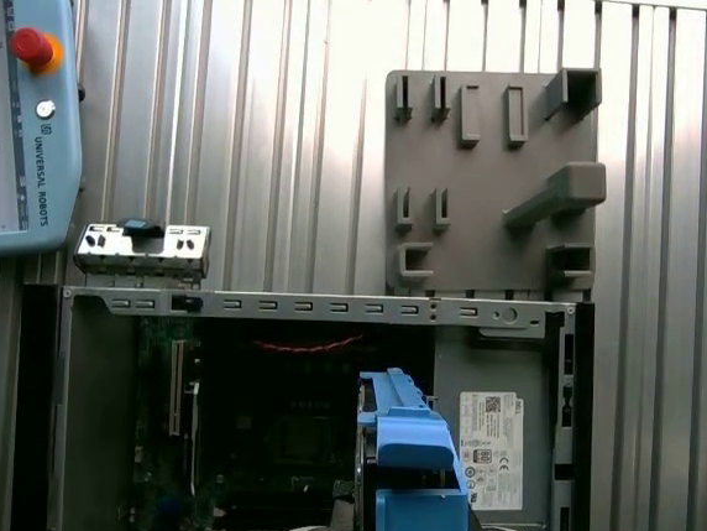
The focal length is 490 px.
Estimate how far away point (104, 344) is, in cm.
37.6
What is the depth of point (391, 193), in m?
0.476
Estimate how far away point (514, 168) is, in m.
0.480
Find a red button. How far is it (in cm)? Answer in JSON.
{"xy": [30, 46], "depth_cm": 41.0}
